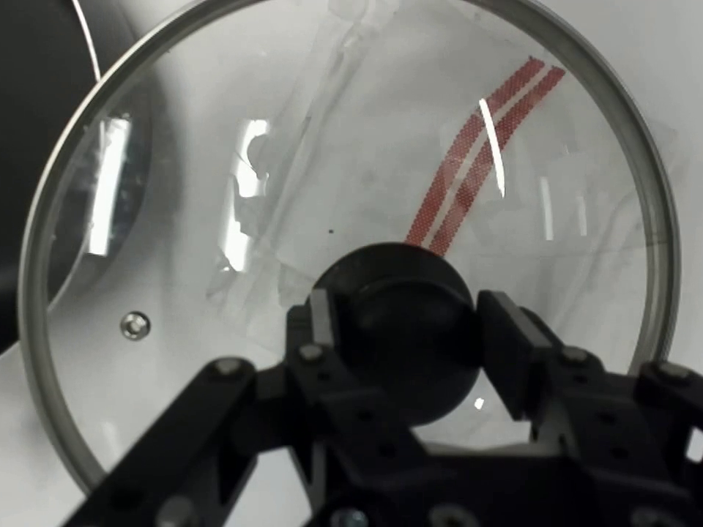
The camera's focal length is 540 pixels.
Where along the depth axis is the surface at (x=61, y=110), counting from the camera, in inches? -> 12 in.
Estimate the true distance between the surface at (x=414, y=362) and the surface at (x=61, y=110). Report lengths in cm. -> 27 cm.
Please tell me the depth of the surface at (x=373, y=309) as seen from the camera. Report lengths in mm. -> 150 mm.
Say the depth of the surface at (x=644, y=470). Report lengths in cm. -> 9 cm.
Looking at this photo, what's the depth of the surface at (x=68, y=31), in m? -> 0.29 m.
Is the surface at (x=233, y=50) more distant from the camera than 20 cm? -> Yes.
